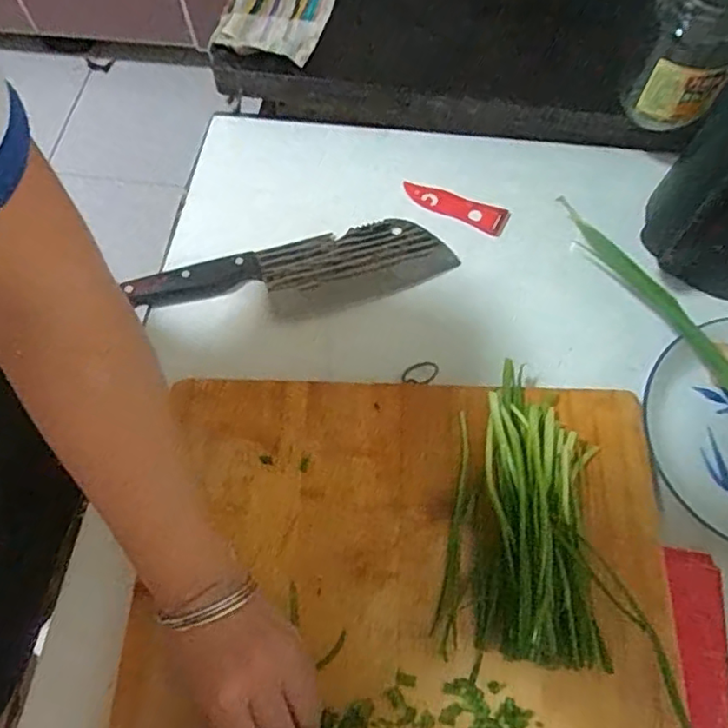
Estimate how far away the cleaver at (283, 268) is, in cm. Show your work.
Edge pixels: (135, 305), (436, 236)
Physical size ≈ 28.0 cm
Size in pixels = √((436 − 135)² + (305 − 236)²) = 309 px
Focal length ≈ 610 px
Depth = focal length × physical size ÷ size in pixels = 610 × 28.0 ÷ 309 = 55.3 cm
